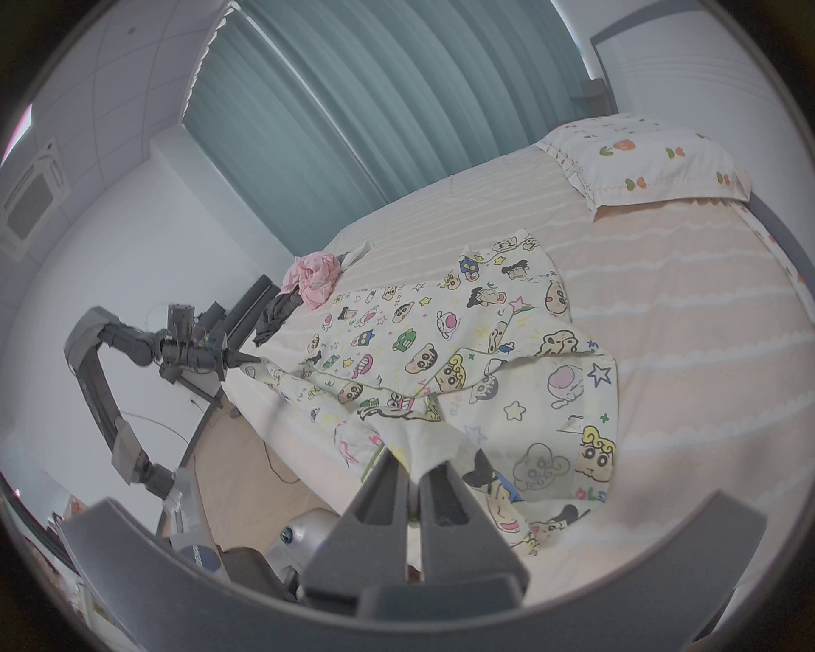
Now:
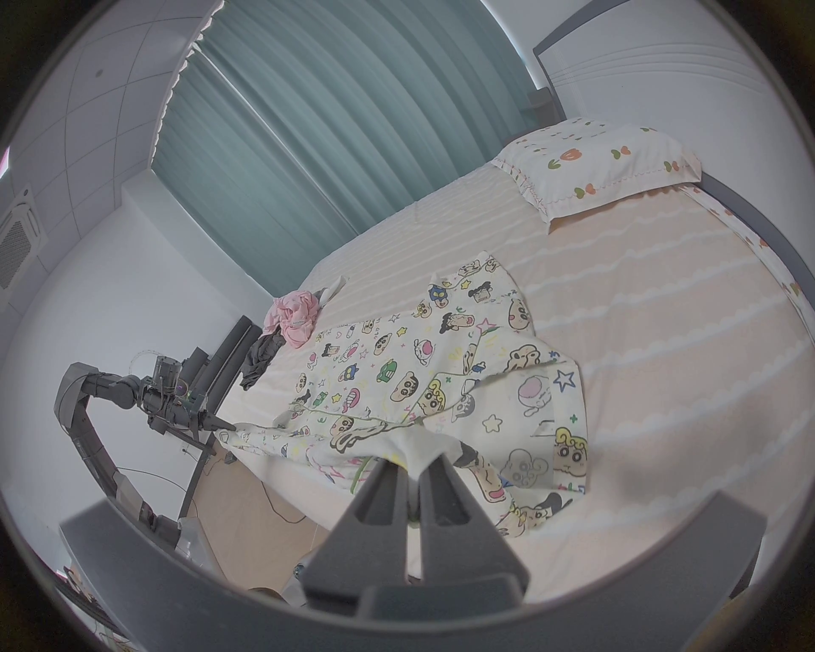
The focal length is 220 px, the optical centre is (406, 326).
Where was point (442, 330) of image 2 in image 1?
[470, 304]
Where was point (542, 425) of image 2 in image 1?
[570, 420]
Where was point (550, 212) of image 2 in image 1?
[598, 198]
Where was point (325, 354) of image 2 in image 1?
[341, 317]
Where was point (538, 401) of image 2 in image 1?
[569, 393]
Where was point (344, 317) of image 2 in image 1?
[365, 281]
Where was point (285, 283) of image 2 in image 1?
[308, 245]
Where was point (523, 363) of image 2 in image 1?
[558, 348]
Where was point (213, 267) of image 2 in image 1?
[238, 224]
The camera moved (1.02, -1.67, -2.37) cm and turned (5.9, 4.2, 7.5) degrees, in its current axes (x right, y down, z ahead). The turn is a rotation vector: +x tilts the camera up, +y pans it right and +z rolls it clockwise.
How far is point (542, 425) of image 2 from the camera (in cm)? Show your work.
In image 1: (570, 420)
Lens distortion: too large to triangulate
Depth ≈ 18.4 cm
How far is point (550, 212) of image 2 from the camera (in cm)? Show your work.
In image 1: (598, 198)
Lens distortion: too large to triangulate
Depth ≈ 34.1 cm
